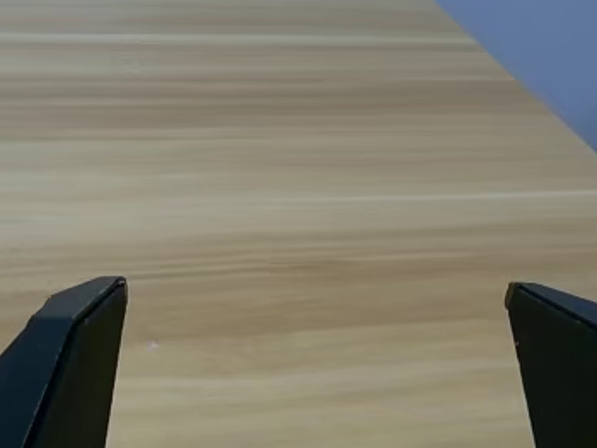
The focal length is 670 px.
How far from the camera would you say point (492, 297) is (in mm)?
302

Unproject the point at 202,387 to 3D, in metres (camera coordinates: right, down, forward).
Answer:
(-0.034, 0.057, 0.231)

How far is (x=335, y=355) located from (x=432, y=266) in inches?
3.18

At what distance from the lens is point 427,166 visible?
391 millimetres

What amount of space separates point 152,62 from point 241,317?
0.839ft

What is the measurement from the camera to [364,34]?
0.54 m

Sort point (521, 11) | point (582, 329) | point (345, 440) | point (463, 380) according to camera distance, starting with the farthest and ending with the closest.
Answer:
point (521, 11) > point (463, 380) > point (345, 440) > point (582, 329)

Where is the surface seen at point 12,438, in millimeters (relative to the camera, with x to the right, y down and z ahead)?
(-34, 26, 77)

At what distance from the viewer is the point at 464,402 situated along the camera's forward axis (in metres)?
0.25

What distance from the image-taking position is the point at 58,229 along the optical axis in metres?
0.31

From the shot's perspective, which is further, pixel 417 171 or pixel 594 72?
pixel 594 72

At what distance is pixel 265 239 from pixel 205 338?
0.237 ft

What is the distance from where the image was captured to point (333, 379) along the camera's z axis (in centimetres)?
24.6

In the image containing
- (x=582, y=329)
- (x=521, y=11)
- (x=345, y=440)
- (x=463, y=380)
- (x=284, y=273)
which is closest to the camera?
(x=582, y=329)

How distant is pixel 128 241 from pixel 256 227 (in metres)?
0.06

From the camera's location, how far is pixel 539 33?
1.28m

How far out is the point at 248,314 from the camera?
267 mm

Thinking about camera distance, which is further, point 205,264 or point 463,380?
point 205,264

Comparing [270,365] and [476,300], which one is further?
[476,300]

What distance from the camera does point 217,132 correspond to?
39.6 centimetres

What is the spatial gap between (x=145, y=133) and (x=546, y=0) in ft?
3.48

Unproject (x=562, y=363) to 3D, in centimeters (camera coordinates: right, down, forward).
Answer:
(4.3, 2.3, 11.0)

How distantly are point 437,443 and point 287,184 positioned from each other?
17.0 centimetres
